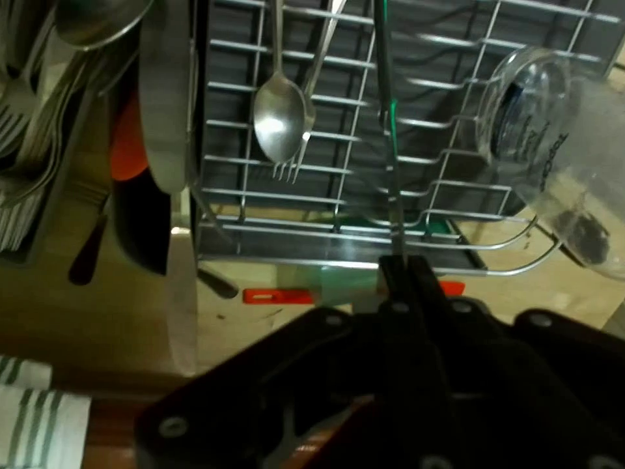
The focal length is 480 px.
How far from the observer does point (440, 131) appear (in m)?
0.419

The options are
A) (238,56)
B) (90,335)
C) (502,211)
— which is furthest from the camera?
(90,335)

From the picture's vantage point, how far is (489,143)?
0.383m

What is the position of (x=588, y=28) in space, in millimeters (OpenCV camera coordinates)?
(219, -163, 380)

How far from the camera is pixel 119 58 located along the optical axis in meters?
0.257

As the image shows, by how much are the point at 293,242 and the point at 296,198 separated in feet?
0.148

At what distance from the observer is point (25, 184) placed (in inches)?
16.48

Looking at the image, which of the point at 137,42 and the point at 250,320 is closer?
the point at 137,42

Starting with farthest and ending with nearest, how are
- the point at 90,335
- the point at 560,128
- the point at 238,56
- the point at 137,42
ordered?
the point at 90,335, the point at 238,56, the point at 560,128, the point at 137,42

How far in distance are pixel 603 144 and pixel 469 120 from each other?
0.454ft

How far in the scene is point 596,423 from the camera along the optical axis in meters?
0.077

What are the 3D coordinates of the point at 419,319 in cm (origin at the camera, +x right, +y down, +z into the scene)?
(2.7, 2.2, 12.1)

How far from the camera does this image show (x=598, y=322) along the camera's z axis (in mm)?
627

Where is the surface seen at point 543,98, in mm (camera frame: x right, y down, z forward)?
(162, -95, 335)

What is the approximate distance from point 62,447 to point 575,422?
16.96 inches

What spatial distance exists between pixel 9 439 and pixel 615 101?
50.5 centimetres

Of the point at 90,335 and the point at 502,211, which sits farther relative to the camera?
the point at 90,335

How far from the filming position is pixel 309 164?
16.42 inches

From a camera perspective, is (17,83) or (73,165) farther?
(73,165)

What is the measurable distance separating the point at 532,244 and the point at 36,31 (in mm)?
504

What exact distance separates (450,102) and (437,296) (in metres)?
0.310

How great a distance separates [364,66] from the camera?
374 millimetres

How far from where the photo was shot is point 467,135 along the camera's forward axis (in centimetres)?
42.2
